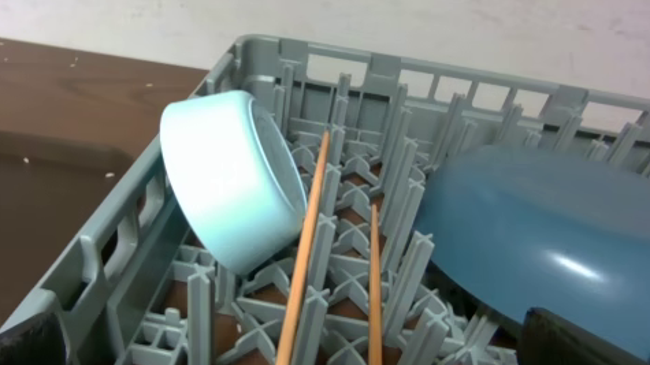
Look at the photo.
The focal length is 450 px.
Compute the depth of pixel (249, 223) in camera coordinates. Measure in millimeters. 236
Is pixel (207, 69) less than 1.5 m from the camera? Yes.
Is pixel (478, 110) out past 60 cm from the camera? No.
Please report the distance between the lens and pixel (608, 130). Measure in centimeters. 49.1
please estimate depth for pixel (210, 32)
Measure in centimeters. 57.7
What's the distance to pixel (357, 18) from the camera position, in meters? 0.559
